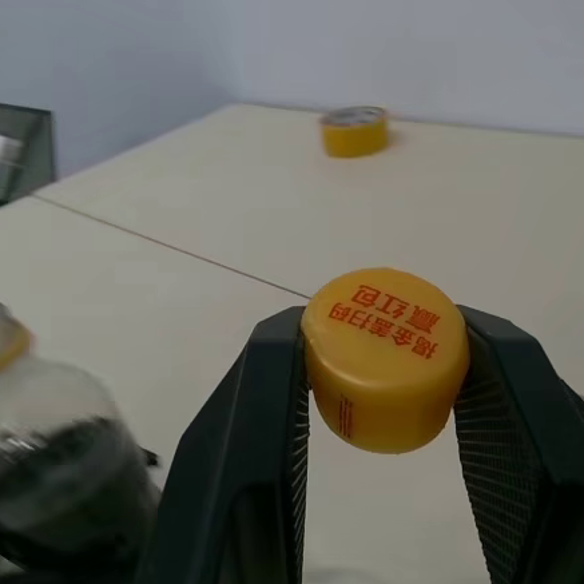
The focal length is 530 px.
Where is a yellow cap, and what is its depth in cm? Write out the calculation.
Position in the image: (386, 340)
Edges: (378, 269), (398, 452)
Size in the image = √((398 - 378)² + (452 - 269)²) = 184 px
Physical size ≈ 3.0 cm
Distance = focal length × physical size / size in the image = 530 × 3.0 / 184 = 8.6 cm
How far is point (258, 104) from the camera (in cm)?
85.2
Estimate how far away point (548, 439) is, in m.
0.062
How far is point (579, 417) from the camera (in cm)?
6.5
